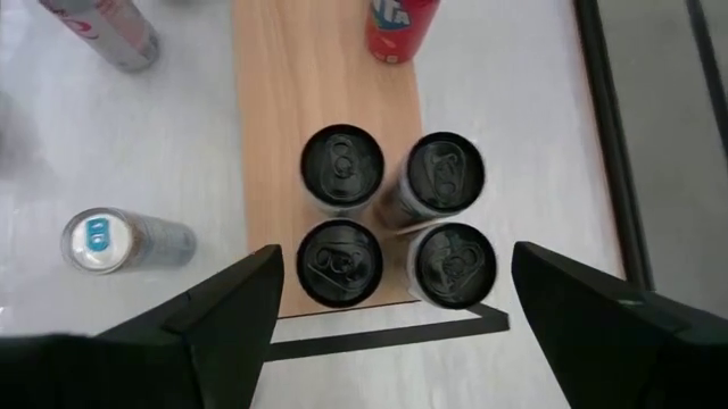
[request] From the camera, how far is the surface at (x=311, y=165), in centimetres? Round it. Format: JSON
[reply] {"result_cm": 23}
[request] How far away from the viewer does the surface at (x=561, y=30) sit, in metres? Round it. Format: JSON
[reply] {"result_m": 0.50}
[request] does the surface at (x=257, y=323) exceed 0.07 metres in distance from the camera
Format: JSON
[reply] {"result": true}
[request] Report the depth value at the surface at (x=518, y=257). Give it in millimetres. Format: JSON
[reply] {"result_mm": 108}
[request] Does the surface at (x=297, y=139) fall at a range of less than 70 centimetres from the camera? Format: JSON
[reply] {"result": true}
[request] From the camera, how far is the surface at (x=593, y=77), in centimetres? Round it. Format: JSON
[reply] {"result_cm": 48}
